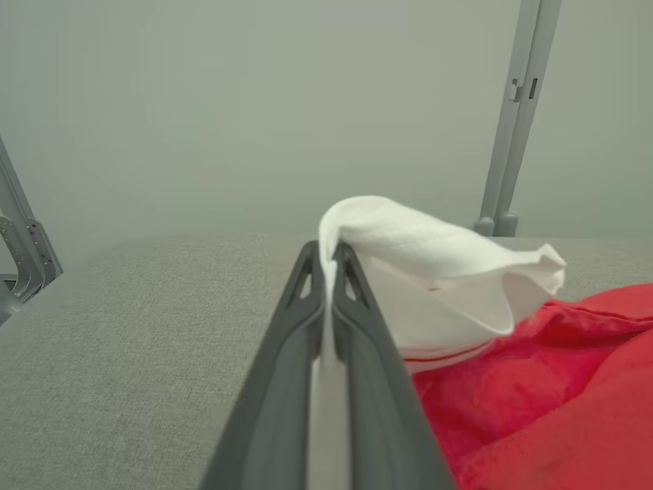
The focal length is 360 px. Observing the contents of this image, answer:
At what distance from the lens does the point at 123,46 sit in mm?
573

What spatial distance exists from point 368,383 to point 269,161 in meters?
0.64

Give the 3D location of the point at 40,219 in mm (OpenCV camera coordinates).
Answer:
(-626, -56, 751)

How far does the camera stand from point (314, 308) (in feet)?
0.26

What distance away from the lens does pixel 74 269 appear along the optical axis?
39.6 centimetres

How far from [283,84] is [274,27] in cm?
8.7

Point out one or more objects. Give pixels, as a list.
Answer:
- sleeve [435, 277]

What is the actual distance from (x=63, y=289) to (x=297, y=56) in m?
0.47

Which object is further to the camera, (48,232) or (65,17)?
(48,232)

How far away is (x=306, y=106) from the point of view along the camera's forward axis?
0.62m

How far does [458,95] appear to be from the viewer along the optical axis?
0.60 meters

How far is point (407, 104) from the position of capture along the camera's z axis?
608 mm

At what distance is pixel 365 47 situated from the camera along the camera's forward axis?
56.5 centimetres

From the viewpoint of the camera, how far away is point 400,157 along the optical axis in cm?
65.5

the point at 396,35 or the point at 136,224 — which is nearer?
the point at 396,35

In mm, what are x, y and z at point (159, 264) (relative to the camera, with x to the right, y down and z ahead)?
(-177, 21, 373)

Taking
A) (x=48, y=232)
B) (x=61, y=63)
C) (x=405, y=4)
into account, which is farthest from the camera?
(x=48, y=232)

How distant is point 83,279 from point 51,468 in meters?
0.21
